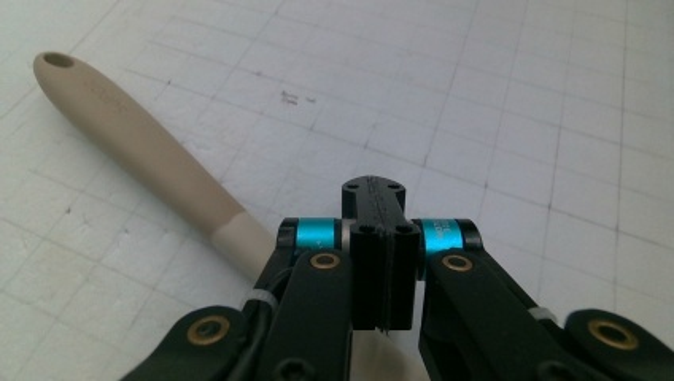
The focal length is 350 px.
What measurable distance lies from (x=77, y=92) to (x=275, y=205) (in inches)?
3.17

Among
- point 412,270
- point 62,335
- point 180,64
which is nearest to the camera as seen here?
point 412,270

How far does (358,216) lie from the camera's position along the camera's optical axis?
80mm

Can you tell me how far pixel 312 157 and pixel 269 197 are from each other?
23 mm

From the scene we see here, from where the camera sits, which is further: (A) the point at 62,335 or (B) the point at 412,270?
(A) the point at 62,335

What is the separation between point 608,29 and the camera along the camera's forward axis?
0.557 feet

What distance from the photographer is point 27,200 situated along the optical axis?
13.0 cm

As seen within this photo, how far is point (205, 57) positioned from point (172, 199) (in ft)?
0.26

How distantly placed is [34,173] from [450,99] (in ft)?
0.57

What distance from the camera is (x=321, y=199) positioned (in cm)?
12.9

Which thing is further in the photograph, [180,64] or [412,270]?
[180,64]

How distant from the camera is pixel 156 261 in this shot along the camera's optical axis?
0.392ft

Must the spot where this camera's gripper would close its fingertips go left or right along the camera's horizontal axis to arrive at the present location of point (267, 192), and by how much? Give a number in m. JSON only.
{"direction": "left", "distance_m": 0.036}

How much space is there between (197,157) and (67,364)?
0.259 feet

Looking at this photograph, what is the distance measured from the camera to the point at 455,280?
0.06m

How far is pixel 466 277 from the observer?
0.214 feet

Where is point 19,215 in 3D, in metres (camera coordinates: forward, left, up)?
(0.128, 0.118, -0.009)

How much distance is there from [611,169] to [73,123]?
205mm

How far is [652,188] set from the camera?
0.13m

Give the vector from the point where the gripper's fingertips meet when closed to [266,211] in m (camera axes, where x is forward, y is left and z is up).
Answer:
(0.014, 0.036, 0.000)

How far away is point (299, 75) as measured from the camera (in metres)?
0.16

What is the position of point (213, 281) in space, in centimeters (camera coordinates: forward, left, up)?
(11.6, 4.2, -3.1)

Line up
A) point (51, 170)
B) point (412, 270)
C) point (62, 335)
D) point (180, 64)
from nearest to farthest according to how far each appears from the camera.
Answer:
1. point (412, 270)
2. point (62, 335)
3. point (51, 170)
4. point (180, 64)

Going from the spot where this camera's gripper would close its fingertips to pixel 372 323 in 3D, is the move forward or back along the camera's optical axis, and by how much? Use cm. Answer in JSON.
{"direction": "back", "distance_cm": 3.6}

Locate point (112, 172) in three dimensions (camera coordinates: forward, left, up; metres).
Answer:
(0.135, 0.089, 0.007)

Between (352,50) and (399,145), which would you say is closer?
(399,145)

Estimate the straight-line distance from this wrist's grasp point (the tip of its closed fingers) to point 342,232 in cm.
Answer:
3.6
